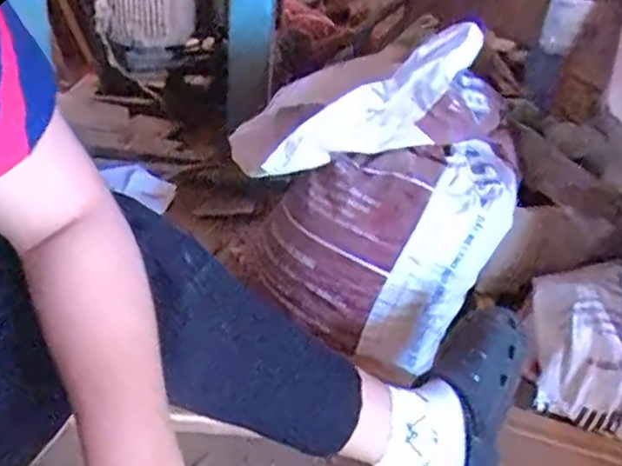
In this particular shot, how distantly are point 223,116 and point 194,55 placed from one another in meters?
0.156

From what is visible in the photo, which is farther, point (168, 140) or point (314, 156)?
point (168, 140)

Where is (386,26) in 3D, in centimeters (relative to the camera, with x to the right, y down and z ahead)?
(23.6, -64.3, 204.6)

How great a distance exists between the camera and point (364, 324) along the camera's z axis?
0.880 meters

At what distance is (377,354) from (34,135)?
2.073 feet

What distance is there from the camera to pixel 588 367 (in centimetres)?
85.0

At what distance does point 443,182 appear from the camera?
88.3 cm

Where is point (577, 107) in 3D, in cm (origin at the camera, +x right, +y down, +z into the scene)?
(40.6, -19.2, 100.1)

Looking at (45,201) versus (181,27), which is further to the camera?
(181,27)

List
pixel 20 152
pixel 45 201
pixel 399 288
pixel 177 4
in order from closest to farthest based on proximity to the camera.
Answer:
pixel 20 152 → pixel 45 201 → pixel 399 288 → pixel 177 4

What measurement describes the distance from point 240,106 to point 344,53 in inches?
17.17

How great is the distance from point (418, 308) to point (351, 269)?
4.27 inches

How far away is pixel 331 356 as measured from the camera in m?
0.695

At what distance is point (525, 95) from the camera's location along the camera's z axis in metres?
1.161

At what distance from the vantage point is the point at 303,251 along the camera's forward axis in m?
0.905

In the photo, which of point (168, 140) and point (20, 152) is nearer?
point (20, 152)

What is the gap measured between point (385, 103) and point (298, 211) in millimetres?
193

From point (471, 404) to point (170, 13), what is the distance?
999 mm

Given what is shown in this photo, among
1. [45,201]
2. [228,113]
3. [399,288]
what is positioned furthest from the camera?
[228,113]

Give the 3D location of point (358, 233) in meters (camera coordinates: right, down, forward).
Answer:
(0.063, 0.001, 0.871)

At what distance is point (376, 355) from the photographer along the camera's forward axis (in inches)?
35.25

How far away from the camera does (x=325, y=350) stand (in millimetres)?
697

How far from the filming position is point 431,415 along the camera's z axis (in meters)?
0.712
